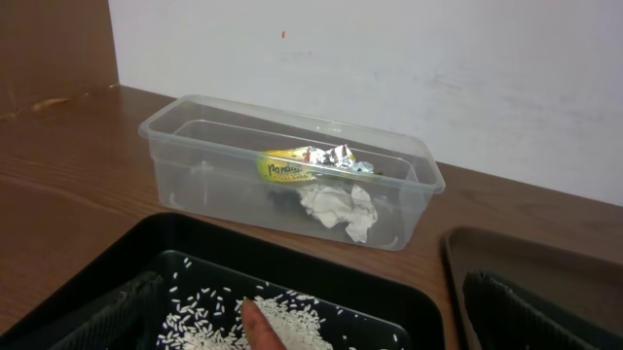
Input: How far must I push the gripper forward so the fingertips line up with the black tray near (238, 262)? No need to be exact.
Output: 16cm
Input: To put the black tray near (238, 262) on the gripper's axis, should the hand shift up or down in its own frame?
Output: down
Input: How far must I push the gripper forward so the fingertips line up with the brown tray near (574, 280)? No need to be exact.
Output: 21cm
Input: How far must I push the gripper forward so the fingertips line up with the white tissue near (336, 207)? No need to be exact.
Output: 21cm
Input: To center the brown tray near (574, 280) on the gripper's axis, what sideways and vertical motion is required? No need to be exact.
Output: right 31cm, then down 20cm
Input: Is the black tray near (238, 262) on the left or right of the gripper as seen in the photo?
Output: left
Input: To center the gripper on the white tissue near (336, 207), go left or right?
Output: right
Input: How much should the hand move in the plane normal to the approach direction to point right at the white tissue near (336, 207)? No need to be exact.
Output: right 2cm, then down 10cm
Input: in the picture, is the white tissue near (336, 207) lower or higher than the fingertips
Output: higher
